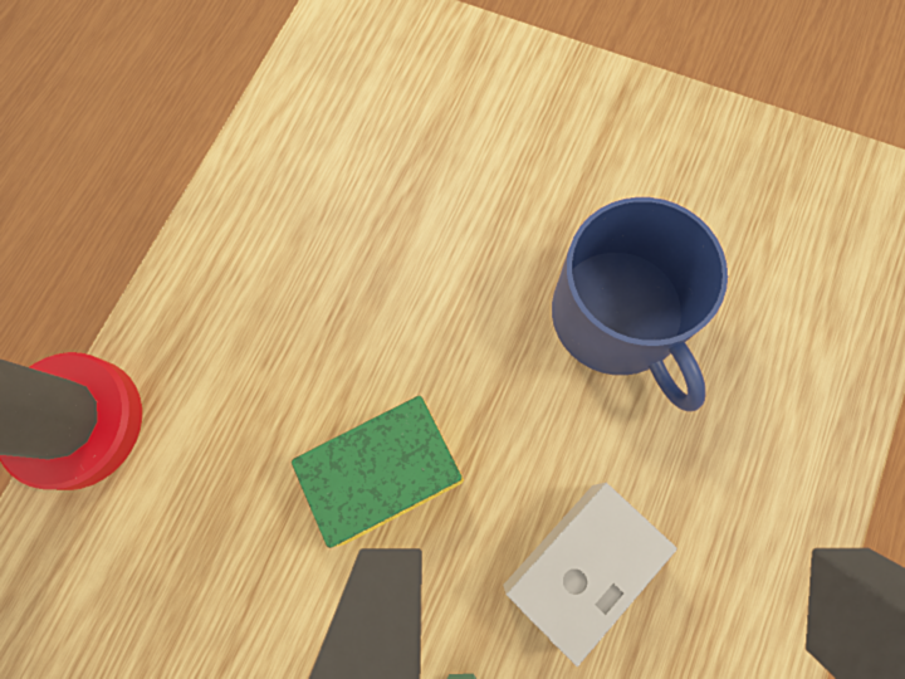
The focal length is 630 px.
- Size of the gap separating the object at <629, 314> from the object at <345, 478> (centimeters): 10.0 centimetres
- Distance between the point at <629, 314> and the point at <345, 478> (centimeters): 21.5 centimetres
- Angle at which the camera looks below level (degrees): 75 deg
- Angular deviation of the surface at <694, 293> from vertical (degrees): 0 deg
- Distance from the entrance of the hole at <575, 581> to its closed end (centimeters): 0.5 centimetres
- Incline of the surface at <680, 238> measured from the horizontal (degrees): 90 deg
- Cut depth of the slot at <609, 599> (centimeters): 0.5 centimetres
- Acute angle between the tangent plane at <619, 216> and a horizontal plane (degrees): 90 deg
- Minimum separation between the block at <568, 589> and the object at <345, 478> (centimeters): 6.1 centimetres
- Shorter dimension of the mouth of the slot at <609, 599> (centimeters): 0.8 centimetres
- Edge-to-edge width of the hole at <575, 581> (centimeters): 1.3 centimetres
